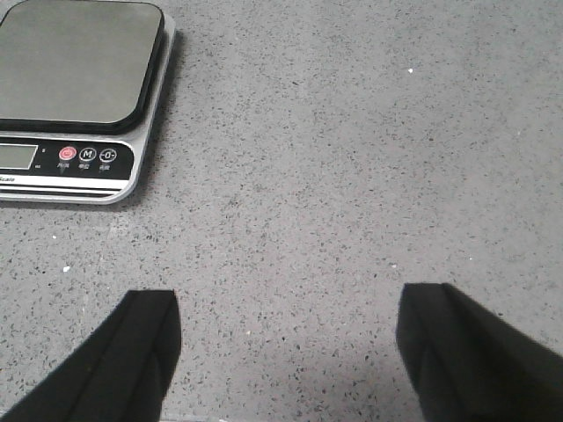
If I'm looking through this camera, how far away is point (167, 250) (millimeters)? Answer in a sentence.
From the viewpoint of this photo, point (167, 250) is 305 mm away.

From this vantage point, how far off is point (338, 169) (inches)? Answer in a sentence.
Relative to the camera, point (338, 169) sits at a depth of 13.6 in.

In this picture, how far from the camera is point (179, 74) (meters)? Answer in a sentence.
The distance between the lens and point (179, 74) is 0.398 m.

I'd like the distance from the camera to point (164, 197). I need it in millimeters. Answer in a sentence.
Point (164, 197) has a depth from the camera of 327 mm.

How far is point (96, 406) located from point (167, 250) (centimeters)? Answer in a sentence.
distance from point (96, 406) to point (167, 250) is roughly 24.1 cm

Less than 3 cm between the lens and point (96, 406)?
no

